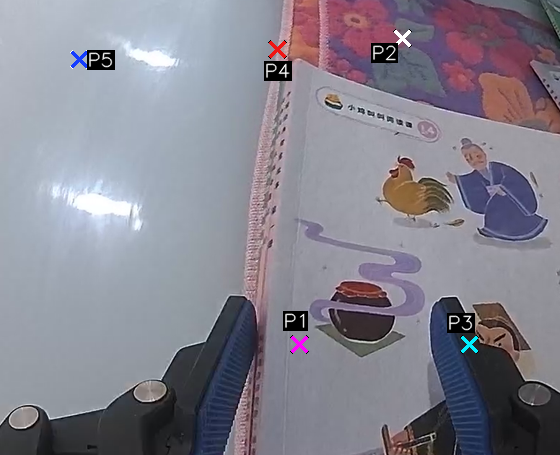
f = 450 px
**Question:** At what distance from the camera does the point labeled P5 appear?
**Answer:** approx. 23.4 cm

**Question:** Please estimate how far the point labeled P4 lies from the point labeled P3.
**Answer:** approx. 21.7 cm

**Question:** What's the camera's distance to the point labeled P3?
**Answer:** approx. 9.0 cm

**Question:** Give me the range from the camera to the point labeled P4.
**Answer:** approx. 25.4 cm

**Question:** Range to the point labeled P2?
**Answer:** approx. 27.2 cm

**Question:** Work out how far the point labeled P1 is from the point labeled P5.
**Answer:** approx. 21.4 cm

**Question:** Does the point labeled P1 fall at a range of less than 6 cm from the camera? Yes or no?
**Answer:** no

